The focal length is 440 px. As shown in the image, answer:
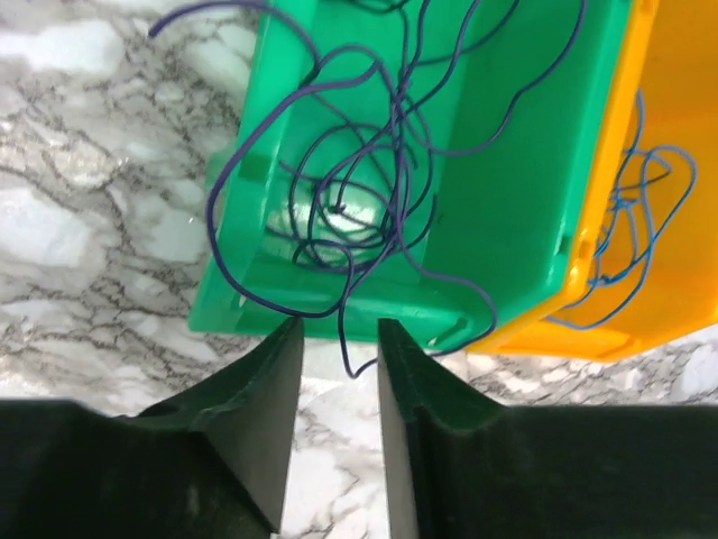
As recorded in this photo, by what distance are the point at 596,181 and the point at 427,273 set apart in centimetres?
8.3

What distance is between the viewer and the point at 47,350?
161 mm

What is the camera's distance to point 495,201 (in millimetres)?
176

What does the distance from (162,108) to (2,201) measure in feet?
0.205

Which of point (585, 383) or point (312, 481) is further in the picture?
point (585, 383)

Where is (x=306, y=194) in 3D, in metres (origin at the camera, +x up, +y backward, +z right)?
(0.035, -0.190, -0.024)

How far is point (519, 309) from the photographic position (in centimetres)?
16.8

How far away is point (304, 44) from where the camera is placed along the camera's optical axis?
0.354ft

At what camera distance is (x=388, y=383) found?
91 mm

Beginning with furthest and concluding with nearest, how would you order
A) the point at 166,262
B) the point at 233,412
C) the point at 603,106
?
the point at 166,262, the point at 603,106, the point at 233,412

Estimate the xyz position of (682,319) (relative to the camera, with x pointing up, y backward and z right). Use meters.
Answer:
(-0.022, -0.215, 0.159)

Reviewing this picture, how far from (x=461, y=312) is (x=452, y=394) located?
106 millimetres

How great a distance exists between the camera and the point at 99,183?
16.0cm

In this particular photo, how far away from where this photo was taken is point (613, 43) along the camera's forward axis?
15.0 centimetres

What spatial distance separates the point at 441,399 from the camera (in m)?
0.080

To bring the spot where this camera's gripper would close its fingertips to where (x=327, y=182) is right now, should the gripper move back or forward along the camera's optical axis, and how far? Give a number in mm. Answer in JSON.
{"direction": "forward", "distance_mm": 42}

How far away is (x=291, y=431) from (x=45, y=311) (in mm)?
115

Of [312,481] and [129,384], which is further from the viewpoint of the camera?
[312,481]

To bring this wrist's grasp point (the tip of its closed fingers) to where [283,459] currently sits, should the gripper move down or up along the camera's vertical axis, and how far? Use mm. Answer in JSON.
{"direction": "down", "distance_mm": 22}

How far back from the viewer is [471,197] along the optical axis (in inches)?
7.46

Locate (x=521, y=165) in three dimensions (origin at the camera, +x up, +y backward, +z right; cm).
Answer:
(4.2, -16.7, 6.1)

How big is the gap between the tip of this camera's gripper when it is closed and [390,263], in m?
0.071

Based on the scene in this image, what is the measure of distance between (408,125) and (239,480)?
6.85 inches

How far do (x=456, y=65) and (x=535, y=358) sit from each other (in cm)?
17.9

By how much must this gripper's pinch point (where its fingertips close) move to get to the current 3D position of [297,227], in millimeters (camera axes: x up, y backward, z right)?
(39, -41, -21)

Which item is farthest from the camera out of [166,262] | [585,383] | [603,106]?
[585,383]

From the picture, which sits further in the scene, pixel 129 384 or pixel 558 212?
pixel 129 384
